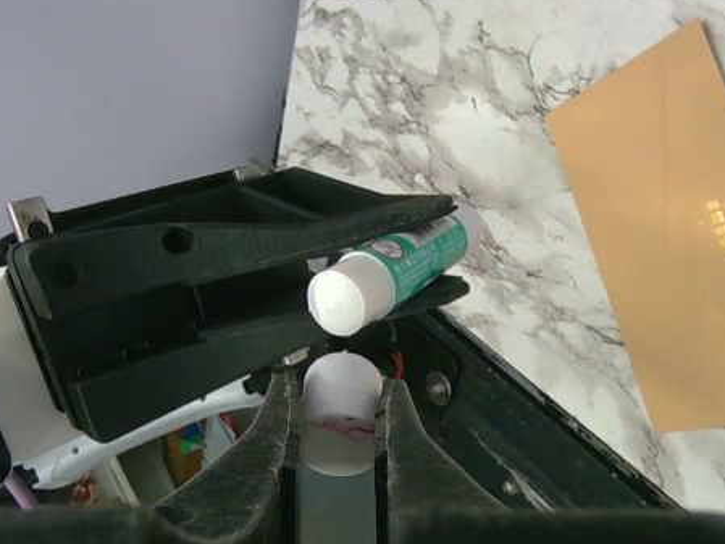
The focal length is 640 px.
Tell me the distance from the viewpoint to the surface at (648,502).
404 millimeters.
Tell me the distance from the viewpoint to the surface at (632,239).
388 millimeters.
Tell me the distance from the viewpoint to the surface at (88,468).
501 millimeters.
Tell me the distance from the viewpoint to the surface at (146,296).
192 millimeters.
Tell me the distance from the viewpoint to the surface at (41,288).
176 millimeters.
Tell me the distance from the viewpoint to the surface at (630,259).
390 millimeters.
